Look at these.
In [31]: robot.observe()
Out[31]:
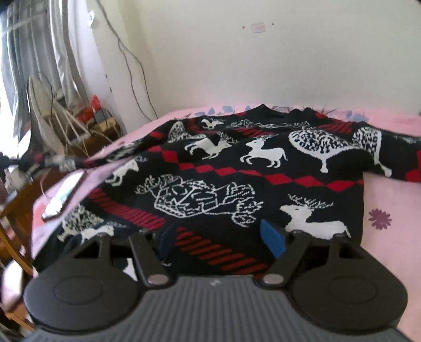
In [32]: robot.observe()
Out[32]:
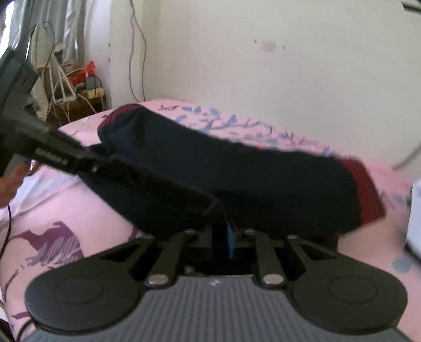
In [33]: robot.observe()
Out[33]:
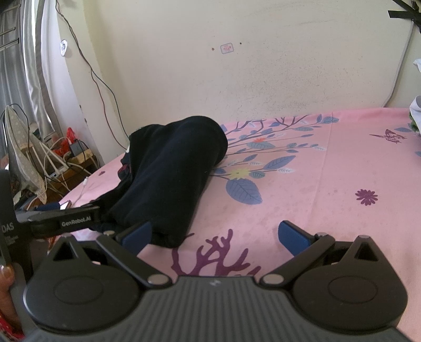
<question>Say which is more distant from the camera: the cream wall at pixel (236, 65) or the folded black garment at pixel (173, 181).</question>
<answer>The cream wall is the farther one.</answer>
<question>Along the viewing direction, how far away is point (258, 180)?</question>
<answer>Close to 25.0 cm.</answer>
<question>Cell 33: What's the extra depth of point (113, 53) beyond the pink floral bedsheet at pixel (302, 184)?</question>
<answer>About 36.6 cm.</answer>
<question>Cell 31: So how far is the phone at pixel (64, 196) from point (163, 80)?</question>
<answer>~51.6 cm</answer>
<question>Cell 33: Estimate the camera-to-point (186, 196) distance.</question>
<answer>About 20.7 cm.</answer>
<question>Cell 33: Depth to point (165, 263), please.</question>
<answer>16.8 cm from the camera.</answer>
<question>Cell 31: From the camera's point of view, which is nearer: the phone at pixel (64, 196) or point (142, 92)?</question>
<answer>It's the phone at pixel (64, 196).</answer>
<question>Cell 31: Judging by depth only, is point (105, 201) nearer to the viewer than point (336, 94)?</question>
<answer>Yes</answer>
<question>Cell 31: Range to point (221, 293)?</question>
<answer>5.0 cm or so.</answer>
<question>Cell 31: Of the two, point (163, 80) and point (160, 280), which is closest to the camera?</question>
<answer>Point (160, 280), by the look of it.</answer>
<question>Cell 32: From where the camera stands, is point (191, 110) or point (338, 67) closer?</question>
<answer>That would be point (338, 67).</answer>
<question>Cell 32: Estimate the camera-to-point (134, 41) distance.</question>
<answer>Close to 63.1 cm.</answer>
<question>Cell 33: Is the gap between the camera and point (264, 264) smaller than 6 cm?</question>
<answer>No</answer>
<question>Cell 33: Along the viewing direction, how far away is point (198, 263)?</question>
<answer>The depth is 15.9 cm.</answer>
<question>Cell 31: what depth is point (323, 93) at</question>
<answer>36.3 cm or so.</answer>
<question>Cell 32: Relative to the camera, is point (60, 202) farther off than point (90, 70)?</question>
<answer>No</answer>
